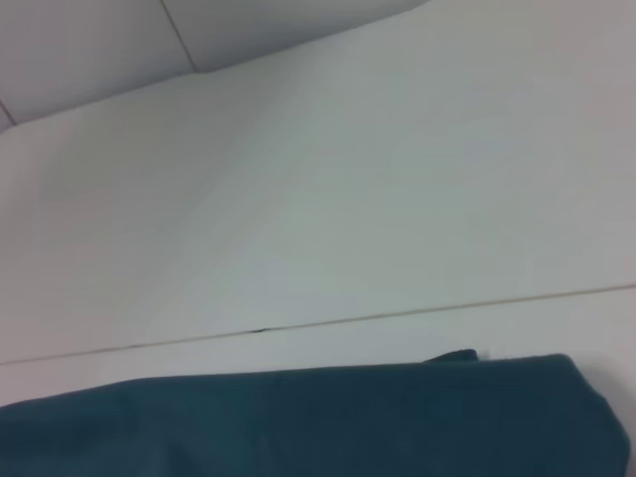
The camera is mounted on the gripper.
- Tell me the distance from the viewpoint to point (x=457, y=73).
- Point (x=457, y=73) sits about 0.693 m away.
- I'd like the distance from the camera to point (x=411, y=1).
- Maybe 0.895 m.
- Point (x=402, y=433) is how far from point (x=12, y=207)?
- I'd say 0.689 m.
- the depth at point (x=12, y=207)?
- Around 0.866 m.
